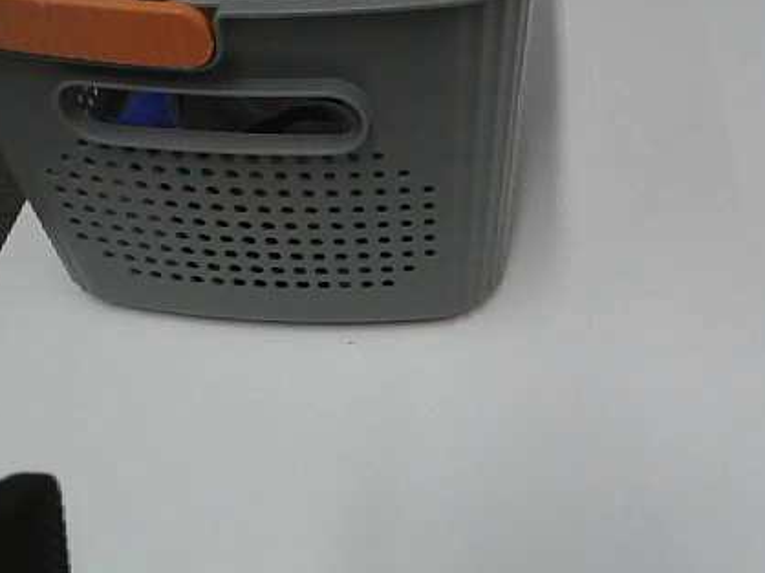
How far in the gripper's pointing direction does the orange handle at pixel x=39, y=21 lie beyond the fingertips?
around 9.4 in
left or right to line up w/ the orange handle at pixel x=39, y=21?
left
